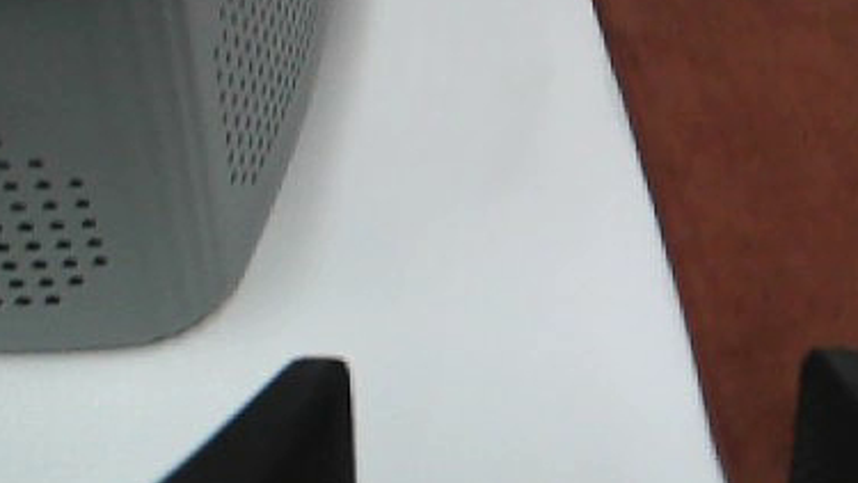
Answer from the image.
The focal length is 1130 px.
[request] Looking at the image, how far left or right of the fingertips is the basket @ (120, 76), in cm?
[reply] left: 13.8 centimetres
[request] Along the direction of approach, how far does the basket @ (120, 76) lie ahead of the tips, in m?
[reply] 0.241 metres
